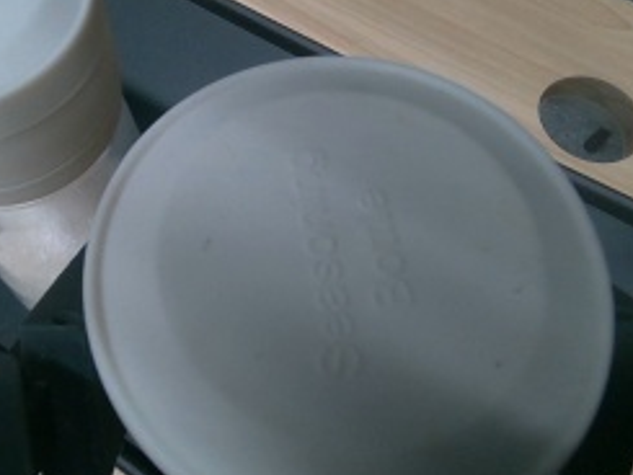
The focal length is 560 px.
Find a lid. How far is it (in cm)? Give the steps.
Position in the image: (347, 293)
Edges: (86, 291), (608, 291)
Size in the image = 608 − 86 = 522 px
Real size ≈ 6.6 cm
Depth = focal length × real size ÷ size in the image = 560 × 6.6 ÷ 522 = 7.1 cm
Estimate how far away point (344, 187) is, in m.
0.078
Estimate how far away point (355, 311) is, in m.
0.070
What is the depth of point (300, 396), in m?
0.065
